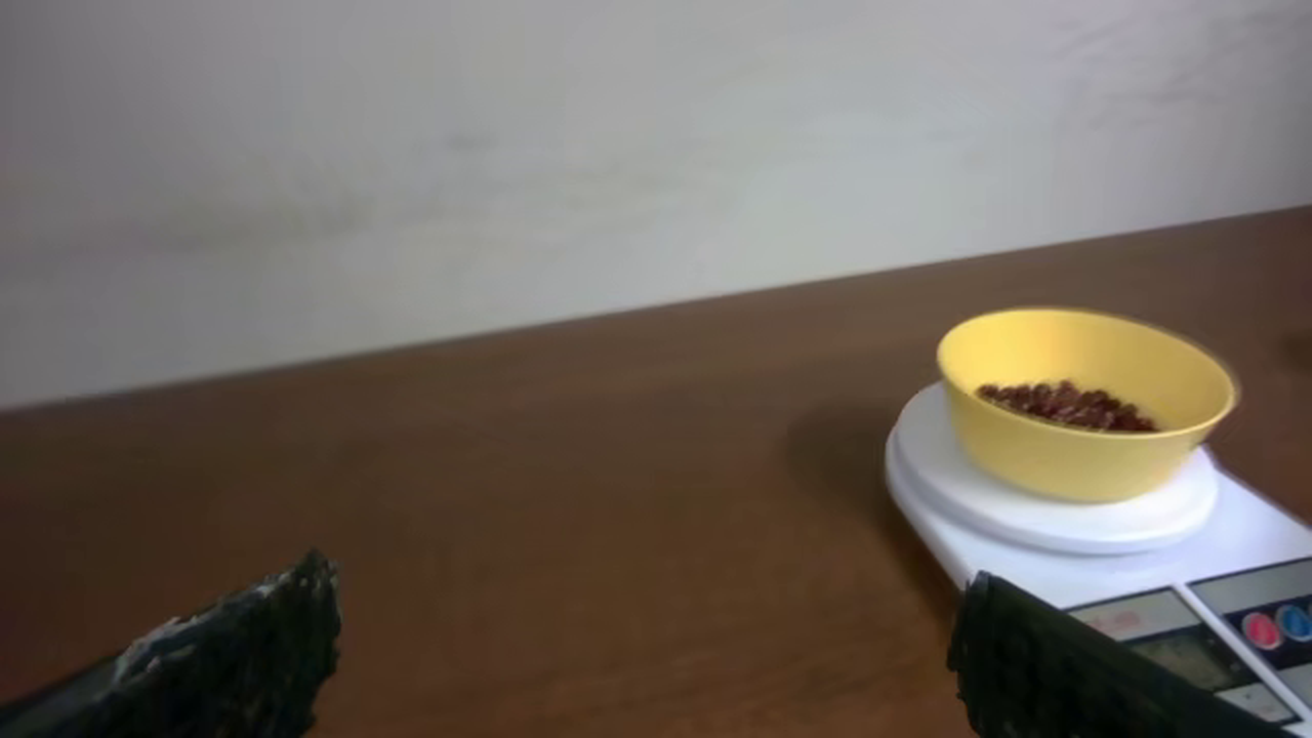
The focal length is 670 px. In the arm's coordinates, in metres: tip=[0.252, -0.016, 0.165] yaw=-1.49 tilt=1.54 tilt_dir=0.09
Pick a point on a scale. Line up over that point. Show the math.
Scale: at (1177, 564)
Where the gripper would land: below the picture
Offset right in the picture ≈ 0.206 m
Offset up in the picture ≈ 0.142 m
Picture right, in the arm's axes = (cos(yaw), sin(yaw)) = (cos(-1.49), sin(-1.49)) = (0.081, -0.997)
Picture up, in the arm's axes = (-sin(yaw), cos(yaw)) = (0.997, 0.081)
Move = offset right × picture right + offset up × picture up = 0.206 × (0.081, -0.997) + 0.142 × (0.997, 0.081) = (0.158, -0.194) m
Target = tip + move = (0.252, -0.016) + (0.158, -0.194) = (0.410, -0.210) m
Length of the move = √(0.158² + (-0.194)²) = 0.250 m
Lined up to begin with (within 0.02 m)? 0.250 ≥ 0.02, so no
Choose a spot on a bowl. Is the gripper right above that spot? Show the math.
Bowl: at (1040, 345)
Where the gripper would land: below the picture
Offset right in the picture ≈ 0.200 m
Offset up in the picture ≈ 0.261 m
Picture right, in the arm's axes = (cos(yaw), sin(yaw)) = (cos(-1.49), sin(-1.49)) = (0.081, -0.997)
Picture up, in the arm's axes = (-sin(yaw), cos(yaw)) = (0.997, 0.081)
Move = offset right × picture right + offset up × picture up = 0.200 × (0.081, -0.997) + 0.261 × (0.997, 0.081) = (0.276, -0.178) m
Target = tip + move = (0.252, -0.016) + (0.276, -0.178) = (0.528, -0.194) m
Length of the move = √(0.276² + (-0.178)²) = 0.328 m
Lined up (within 0.02 m)? 0.328 ≥ 0.02, so no
